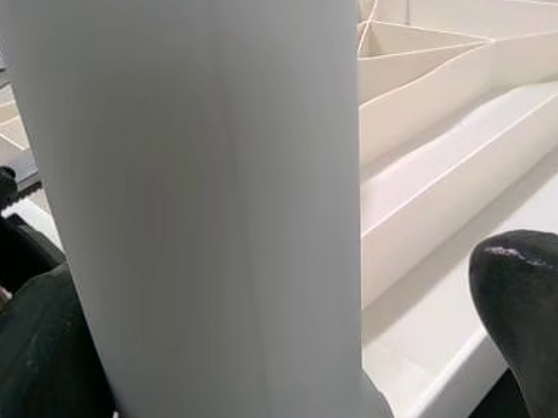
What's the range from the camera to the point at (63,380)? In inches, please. About 2.5 inches.
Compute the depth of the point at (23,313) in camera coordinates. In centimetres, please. Maybe 6.7 centimetres.
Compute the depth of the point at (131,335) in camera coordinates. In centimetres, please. The depth is 6.5 centimetres.
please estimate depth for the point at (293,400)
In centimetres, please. Estimated at 7.1 centimetres.
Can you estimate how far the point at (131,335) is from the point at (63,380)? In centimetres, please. 0.9 centimetres
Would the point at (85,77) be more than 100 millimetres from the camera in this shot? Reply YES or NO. NO
